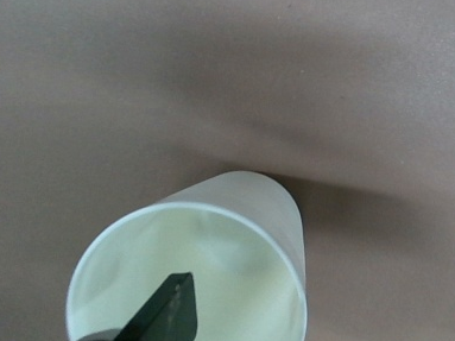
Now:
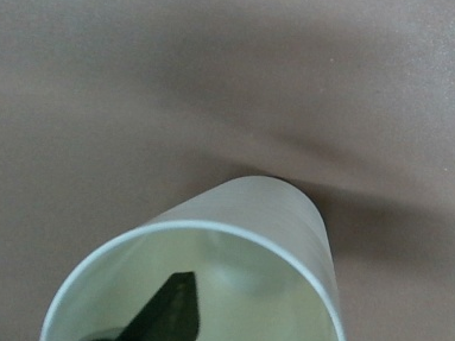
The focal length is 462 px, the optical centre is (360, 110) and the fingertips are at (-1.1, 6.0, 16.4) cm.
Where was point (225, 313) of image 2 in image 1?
[217, 286]
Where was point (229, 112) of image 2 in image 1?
[220, 109]
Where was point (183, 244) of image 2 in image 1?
[181, 224]
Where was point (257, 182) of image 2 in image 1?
[248, 174]
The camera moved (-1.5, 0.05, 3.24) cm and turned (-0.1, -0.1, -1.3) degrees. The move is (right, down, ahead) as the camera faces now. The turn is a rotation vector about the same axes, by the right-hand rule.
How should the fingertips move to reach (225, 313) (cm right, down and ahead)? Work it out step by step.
In image 1: (217, 286)
Lens distortion: small
Corrected for the turn = (217, 286) rotated by (0.1, 0.1, 1.3) degrees = (214, 282)
Shift in y = 282 − 313 = -31 px
Pixels from centre = 282 − 110 = 172 px
Depth = (focal length × move down − pixels from centre × move ahead) / shift = (462 × 0.05 − 172 × 3.24) / (-31) = (23.1 − 557.28) / (-31) = -534.18 / (-31) = 17.2 cm
Right of the camera = (x − centre x) × depth / focal length = (225 − 360) × 17.2 / 462 = -5.0 cm
Down from the camera = (y − centre y) × depth / focal length = (313 − 110) × 17.2 / 462 = 7.6 cm
Offset = (right, down, depth) − fingertips = (-5.0, 7.6, 17.2) − (-1.1, 6.0, 16.4) = (-3.9, 1.6, 0.8) cm
If I closed now, would that point be between the fingertips? maybe
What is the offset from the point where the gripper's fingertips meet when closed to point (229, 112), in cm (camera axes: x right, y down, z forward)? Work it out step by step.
In image 1: (220, 109)
Lens distortion: small, but the point shifts too little to triangulate reliably
Estimated depth ≈ 18.5 cm
Right of the camera = (x − centre x) × depth / focal length = (229 − 360) × 18.5 / 462 = -5.2 cm
Down from the camera = (y − centre y) × depth / focal length = (112 − 110) × 18.5 / 462 = 0.1 cm
Offset = (right, down, depth) − fingertips = (-5.2, 0.1, 18.5) − (-1.1, 6.0, 16.4) = (-4.1, -5.9, 2.1) cm
If I closed now, would that point be between the fingertips? no
